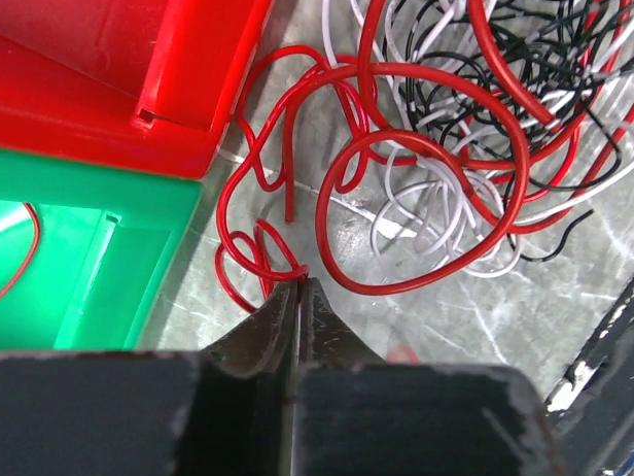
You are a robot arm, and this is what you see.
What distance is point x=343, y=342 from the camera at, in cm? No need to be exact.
9 cm.

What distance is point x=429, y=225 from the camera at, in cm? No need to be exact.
17 cm.

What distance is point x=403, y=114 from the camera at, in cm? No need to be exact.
15 cm.

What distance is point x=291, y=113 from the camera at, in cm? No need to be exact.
13 cm.

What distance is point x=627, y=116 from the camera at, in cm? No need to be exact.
15 cm.

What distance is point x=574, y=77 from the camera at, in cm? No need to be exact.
12 cm.

